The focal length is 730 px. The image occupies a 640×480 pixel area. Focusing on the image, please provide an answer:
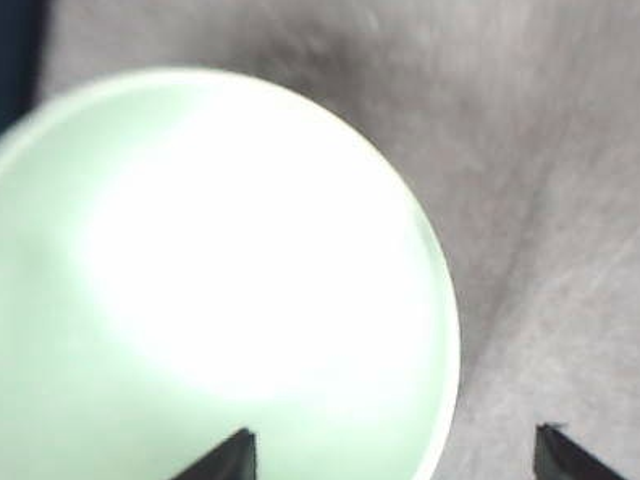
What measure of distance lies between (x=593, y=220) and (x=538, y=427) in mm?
100

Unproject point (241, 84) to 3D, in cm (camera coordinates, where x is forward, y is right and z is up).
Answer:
(18.4, -1.9, 3.8)

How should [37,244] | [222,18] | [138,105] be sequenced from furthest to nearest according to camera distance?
1. [222,18]
2. [37,244]
3. [138,105]

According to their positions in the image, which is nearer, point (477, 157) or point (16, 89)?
point (477, 157)

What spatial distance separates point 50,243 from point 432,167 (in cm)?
11.4

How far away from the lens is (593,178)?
0.707 ft

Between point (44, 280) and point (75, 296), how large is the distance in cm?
1.3

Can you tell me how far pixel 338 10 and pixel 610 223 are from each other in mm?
106

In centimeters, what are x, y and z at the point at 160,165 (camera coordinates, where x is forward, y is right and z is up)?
(22.1, -4.6, 2.2)

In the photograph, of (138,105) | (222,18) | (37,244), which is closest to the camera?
(138,105)

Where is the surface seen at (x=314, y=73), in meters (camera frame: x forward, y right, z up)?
(0.233, -0.002, 0.052)

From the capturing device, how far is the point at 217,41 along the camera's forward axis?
0.240 m

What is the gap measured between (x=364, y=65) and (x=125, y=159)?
77mm

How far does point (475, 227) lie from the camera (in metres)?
0.223

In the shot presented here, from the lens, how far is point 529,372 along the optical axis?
219mm

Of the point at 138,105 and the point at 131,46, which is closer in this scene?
the point at 138,105

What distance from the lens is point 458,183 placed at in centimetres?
22.4

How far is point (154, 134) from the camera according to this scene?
20.7 centimetres

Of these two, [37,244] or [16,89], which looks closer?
[37,244]

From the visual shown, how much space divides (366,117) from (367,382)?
3.27 inches

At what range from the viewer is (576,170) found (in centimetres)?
21.7

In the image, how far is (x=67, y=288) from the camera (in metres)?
0.230

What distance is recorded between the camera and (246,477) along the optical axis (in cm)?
11.3
